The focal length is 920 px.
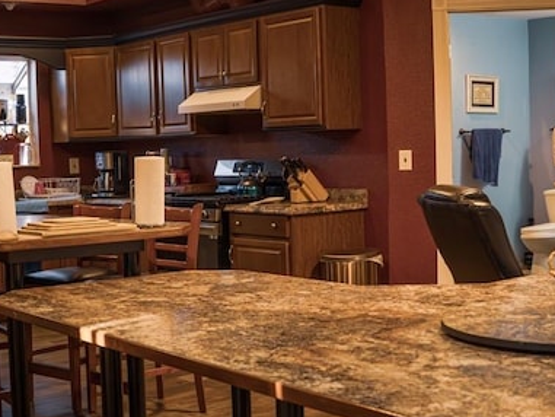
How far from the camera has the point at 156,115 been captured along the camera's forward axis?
22.7 ft

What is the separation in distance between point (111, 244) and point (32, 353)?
0.73m

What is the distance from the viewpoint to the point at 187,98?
6524 mm

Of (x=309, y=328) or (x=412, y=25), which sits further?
(x=412, y=25)

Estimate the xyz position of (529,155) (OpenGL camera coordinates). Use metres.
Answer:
(2.31, 0.49, -8.60)

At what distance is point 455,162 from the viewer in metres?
7.98

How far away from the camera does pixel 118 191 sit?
7589 mm

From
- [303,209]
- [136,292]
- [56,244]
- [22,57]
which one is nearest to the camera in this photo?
[136,292]

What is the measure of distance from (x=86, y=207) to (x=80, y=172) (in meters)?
3.27

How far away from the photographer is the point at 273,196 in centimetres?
613

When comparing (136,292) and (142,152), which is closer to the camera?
(136,292)

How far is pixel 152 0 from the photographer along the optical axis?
23.7ft

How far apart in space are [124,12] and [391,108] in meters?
3.08

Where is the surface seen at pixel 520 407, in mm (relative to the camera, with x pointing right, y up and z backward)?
(399, -327, -1527)

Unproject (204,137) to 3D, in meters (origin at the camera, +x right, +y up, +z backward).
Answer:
(-0.56, 0.54, -7.04)

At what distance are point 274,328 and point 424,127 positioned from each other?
3477 mm

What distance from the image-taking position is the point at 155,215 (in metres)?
3.84

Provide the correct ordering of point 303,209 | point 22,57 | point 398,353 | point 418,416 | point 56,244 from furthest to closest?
point 22,57, point 303,209, point 56,244, point 398,353, point 418,416

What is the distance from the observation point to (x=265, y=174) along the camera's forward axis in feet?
20.9

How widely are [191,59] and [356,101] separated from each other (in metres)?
1.43

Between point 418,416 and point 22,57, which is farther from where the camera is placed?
point 22,57

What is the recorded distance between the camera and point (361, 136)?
5659mm

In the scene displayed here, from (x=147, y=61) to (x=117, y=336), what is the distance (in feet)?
16.1
